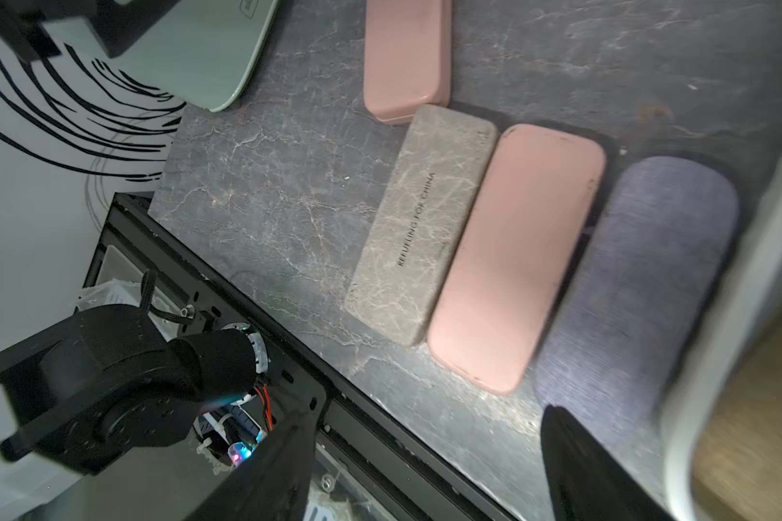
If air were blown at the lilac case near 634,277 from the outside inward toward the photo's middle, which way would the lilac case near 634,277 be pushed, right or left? Left.
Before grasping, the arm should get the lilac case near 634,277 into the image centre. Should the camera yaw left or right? Right.
